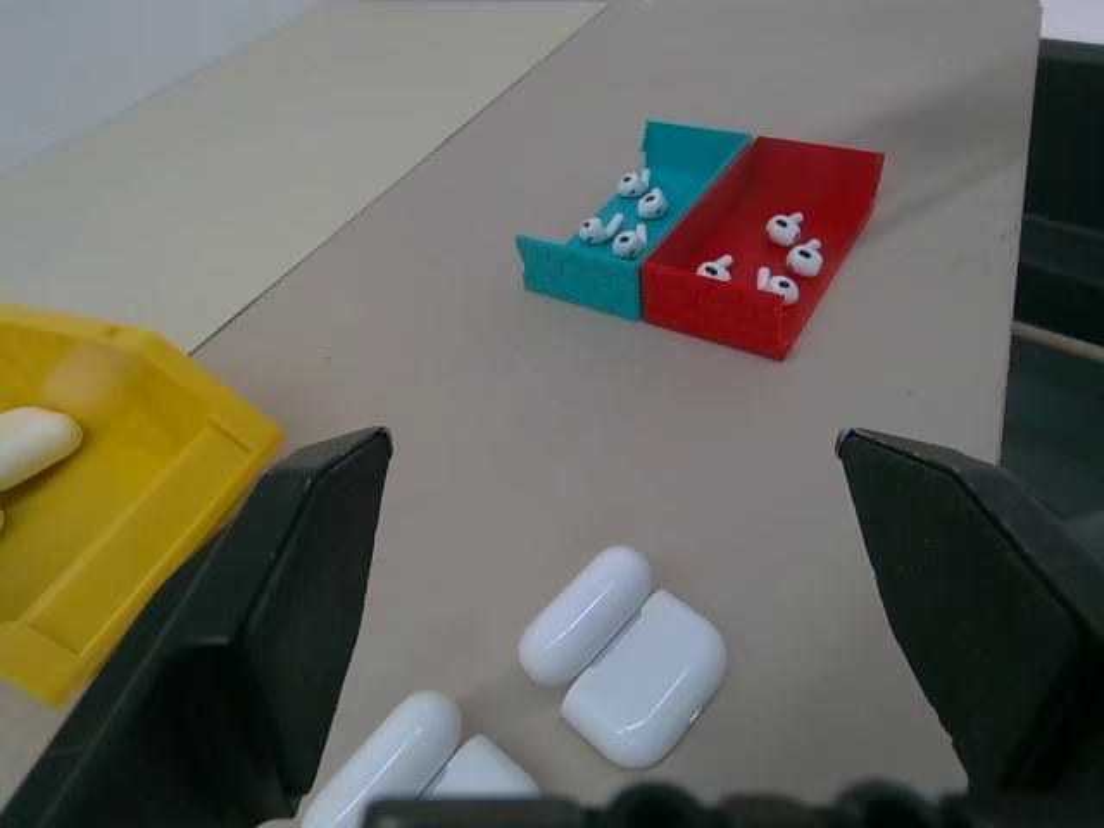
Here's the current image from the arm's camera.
(1) How long is the glossy white rounded plastic case located at column 583, row 616 from one end to the other? Round it.
Solution: approximately 5 cm
(2) I'm about to grab the glossy white rounded plastic case located at column 583, row 616. How wide is it? Round it.
Solution: approximately 2 cm
(3) Out of the shallow red tray and the glossy white rounded plastic case located at column 583, row 616, which is closer in?
Solution: the glossy white rounded plastic case
(4) How far are the tiny white earbud located at column 784, row 228 and the glossy white rounded plastic case located at column 583, row 616 from each other? Round it.
Solution: approximately 22 cm
